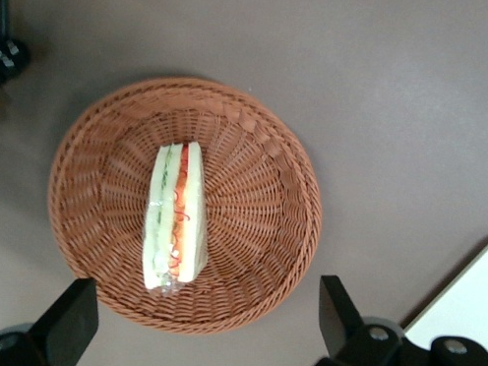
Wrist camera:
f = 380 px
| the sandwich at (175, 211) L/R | Left. |
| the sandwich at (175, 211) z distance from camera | 369 millimetres. |
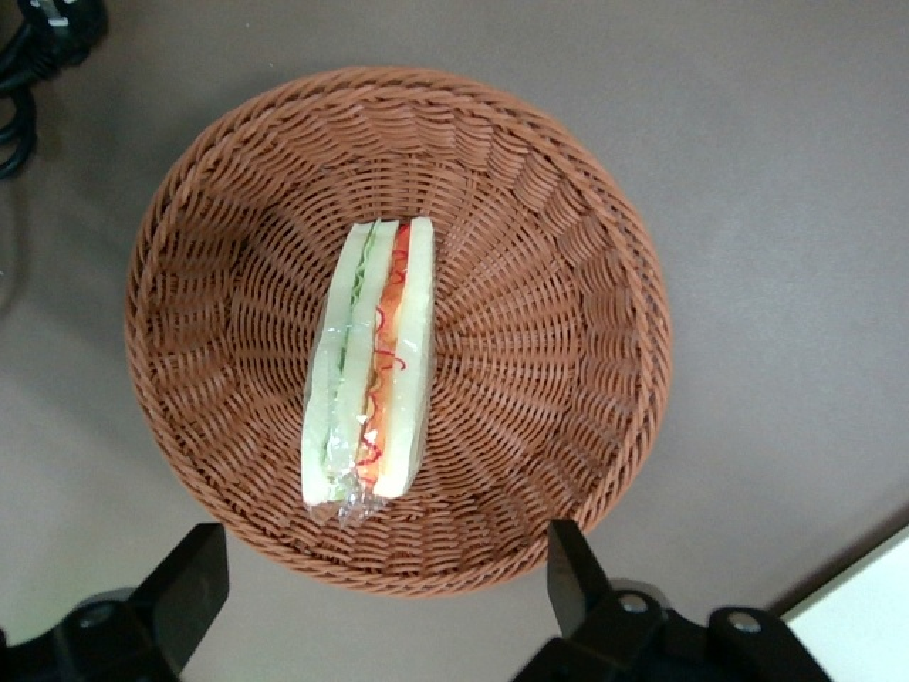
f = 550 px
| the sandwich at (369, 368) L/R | Left. |
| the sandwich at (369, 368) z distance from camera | 250 millimetres. |
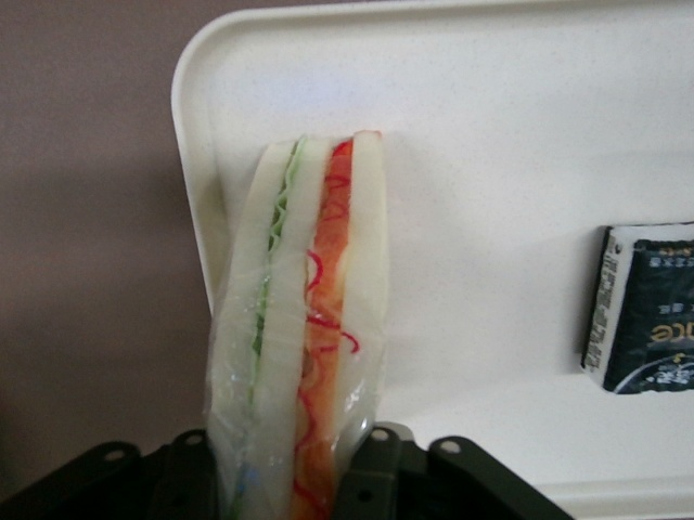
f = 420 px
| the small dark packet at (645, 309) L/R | Right. |
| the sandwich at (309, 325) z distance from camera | 115 millimetres. |
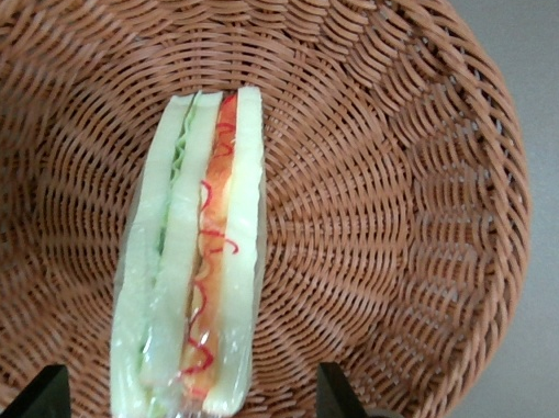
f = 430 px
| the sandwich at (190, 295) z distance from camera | 150 millimetres. |
